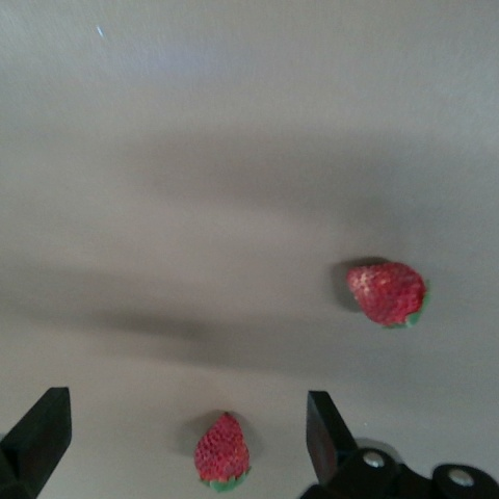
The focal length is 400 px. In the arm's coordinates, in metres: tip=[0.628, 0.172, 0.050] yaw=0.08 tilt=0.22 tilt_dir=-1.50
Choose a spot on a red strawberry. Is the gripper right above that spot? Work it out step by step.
Red strawberry: at (221, 451)
Spot straight below the gripper: (197, 330)
Error right in the picture ≈ 0.013 m
Error up in the picture ≈ -0.066 m
Picture right, in the arm's axes = (cos(yaw), sin(yaw)) = (cos(0.08), sin(0.08)) = (0.997, 0.080)
Picture up, in the arm's axes = (-sin(yaw), cos(yaw)) = (-0.080, 0.997)
Move = error right × picture right + error up × picture up = 0.013 × (0.997, 0.080) + (-0.066) × (-0.080, 0.997) = (0.018, -0.065) m
Goal = tip + move = (0.628, 0.172) + (0.018, -0.065) = (0.646, 0.107) m
Length of the move = √(0.018² + (-0.065)²) = 0.067 m
Lined up (within 0.02 m)? 0.067 ≥ 0.02, so no
